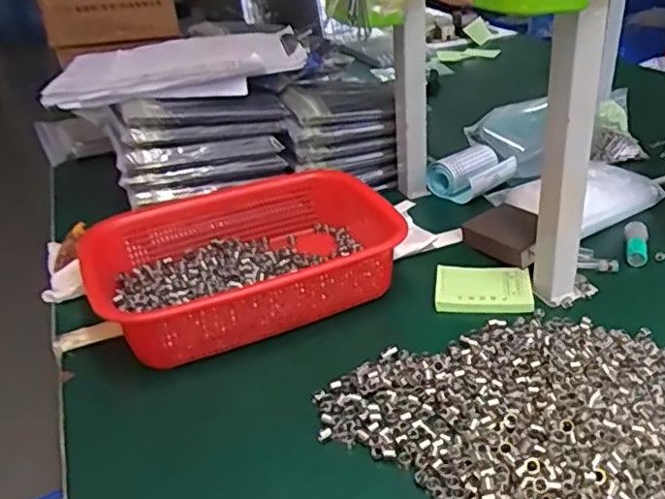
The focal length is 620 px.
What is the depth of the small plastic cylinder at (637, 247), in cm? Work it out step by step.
Opposite edges: (636, 220), (636, 268)
True span ≈ 5.2 cm
Apparent span = 268 - 220 = 48 px
Depth = focal length × true span / apparent span = 620 × 5.2 / 48 = 67.2 cm
